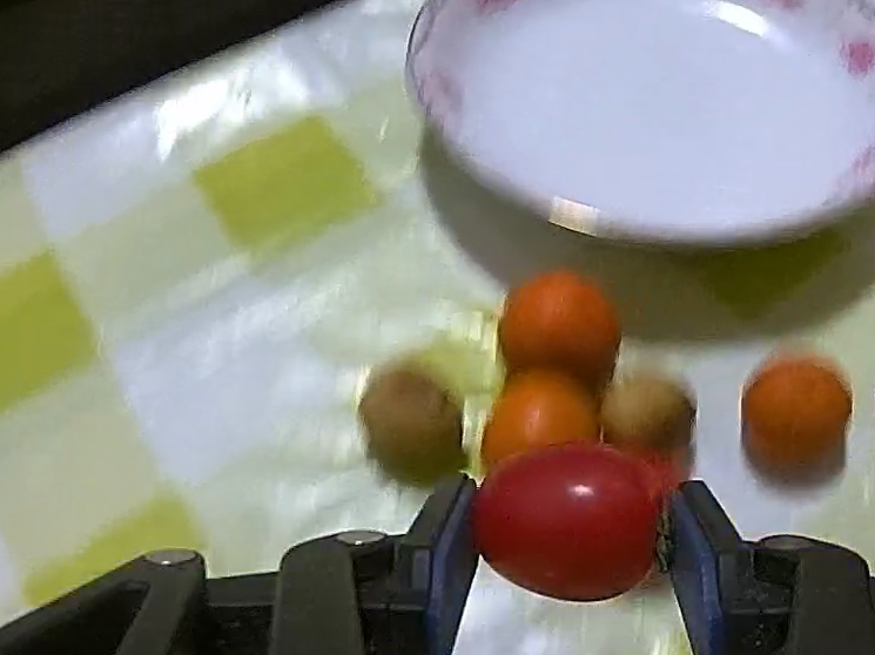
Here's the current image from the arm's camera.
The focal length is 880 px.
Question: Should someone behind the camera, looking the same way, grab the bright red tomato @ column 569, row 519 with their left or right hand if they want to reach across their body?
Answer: left

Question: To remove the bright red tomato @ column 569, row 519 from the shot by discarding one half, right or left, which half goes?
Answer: right

